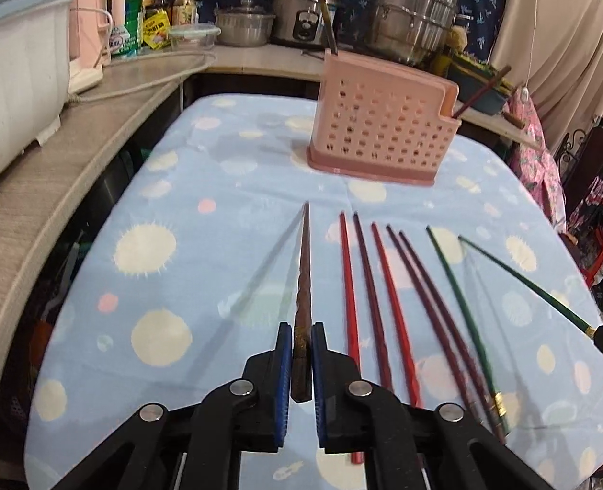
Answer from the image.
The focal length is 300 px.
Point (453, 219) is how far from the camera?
341 mm.
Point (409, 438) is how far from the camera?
52 mm.
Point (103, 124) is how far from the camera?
270 mm.
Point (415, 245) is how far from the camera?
297 mm.
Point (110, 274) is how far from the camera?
218 mm.
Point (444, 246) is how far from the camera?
303 mm.
